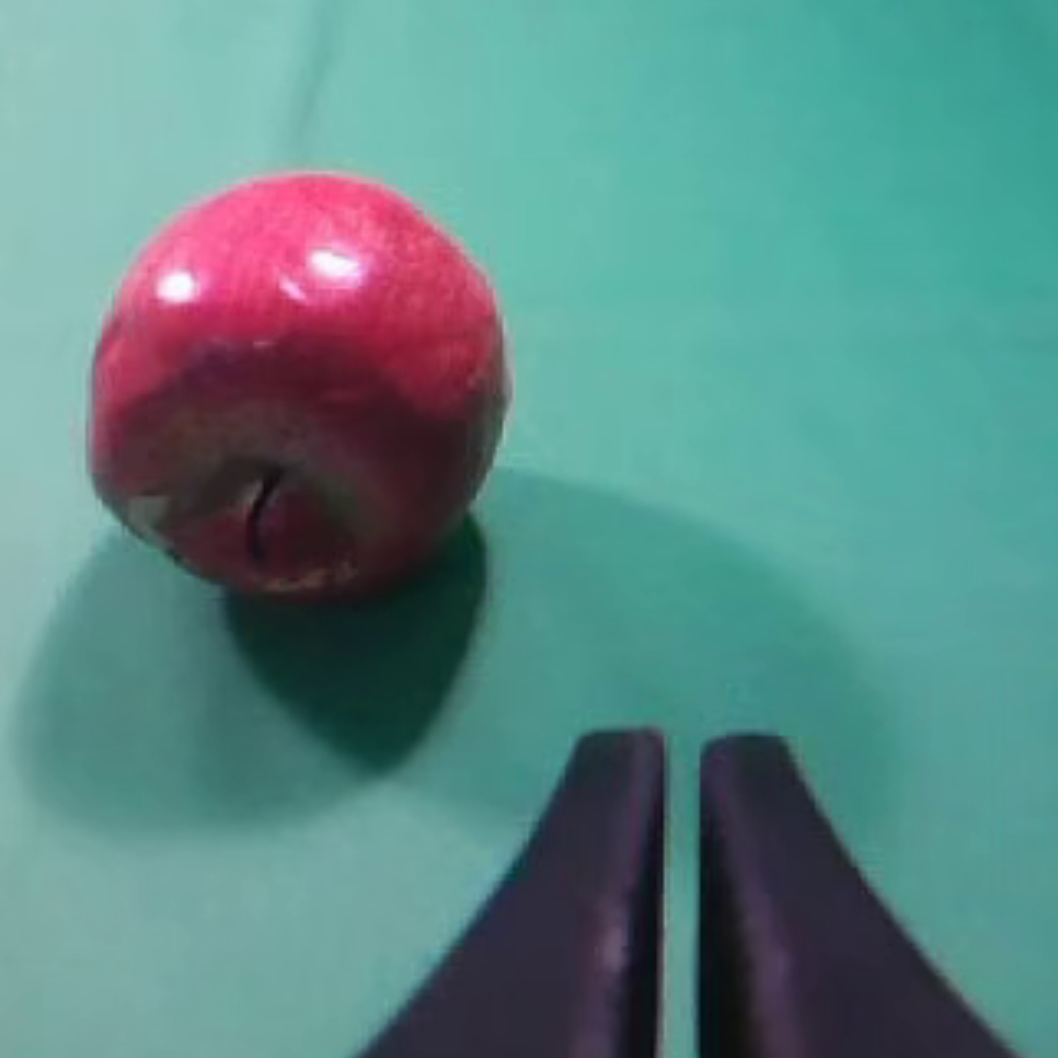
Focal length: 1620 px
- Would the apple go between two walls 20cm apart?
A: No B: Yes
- B
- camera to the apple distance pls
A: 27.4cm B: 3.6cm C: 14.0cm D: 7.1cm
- A
